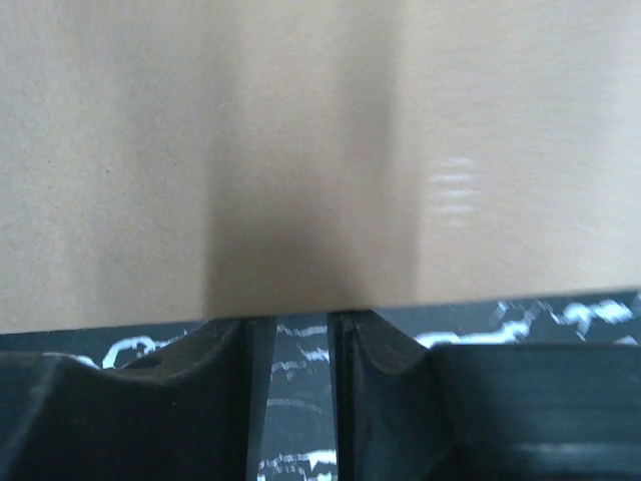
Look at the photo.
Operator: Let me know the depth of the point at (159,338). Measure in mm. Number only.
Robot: 177
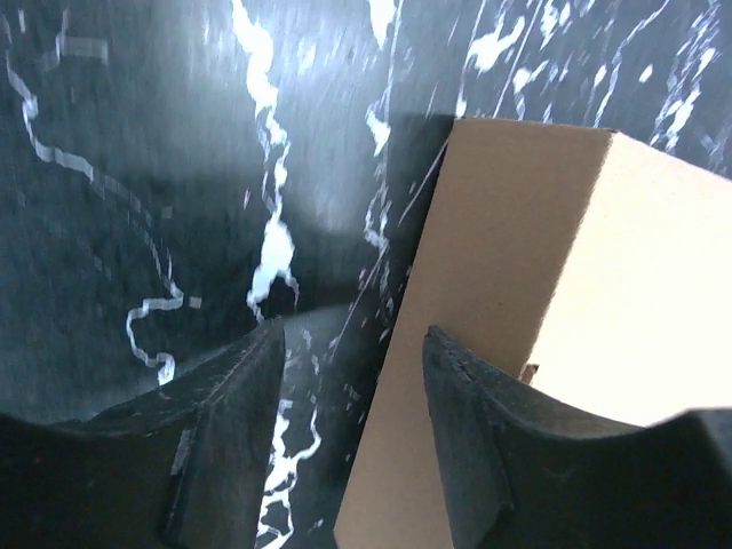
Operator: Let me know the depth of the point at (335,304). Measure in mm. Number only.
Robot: 163
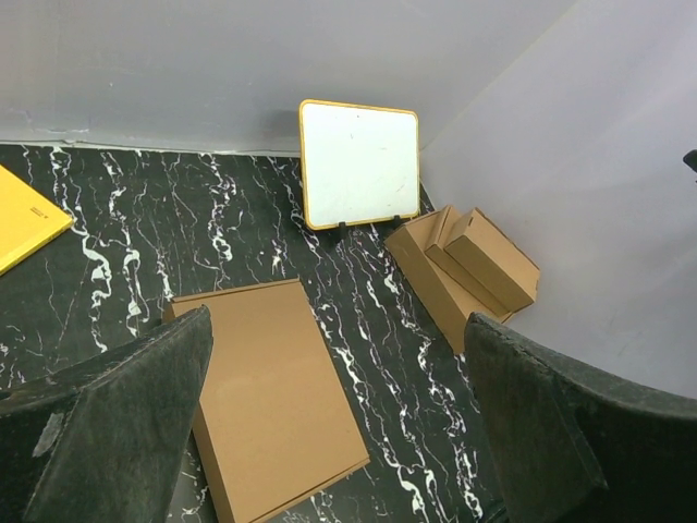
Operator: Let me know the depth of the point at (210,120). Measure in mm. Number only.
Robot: 684
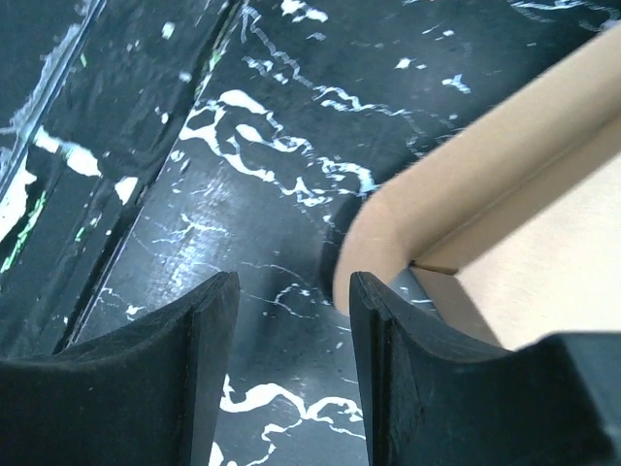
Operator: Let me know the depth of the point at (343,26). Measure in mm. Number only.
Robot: 223
